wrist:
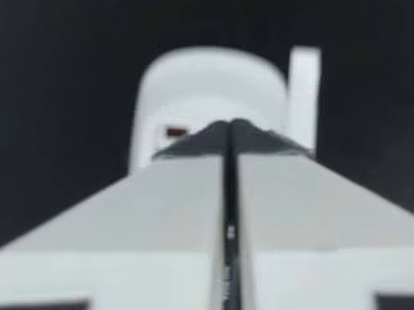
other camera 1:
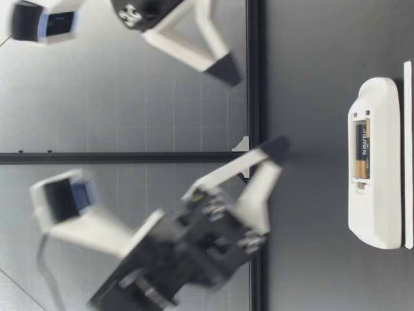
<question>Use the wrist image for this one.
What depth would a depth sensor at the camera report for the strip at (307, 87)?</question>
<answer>27.7 cm.</answer>
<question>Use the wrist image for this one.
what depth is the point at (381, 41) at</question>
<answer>27.9 cm.</answer>
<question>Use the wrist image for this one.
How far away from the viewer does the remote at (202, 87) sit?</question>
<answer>25.6 cm.</answer>
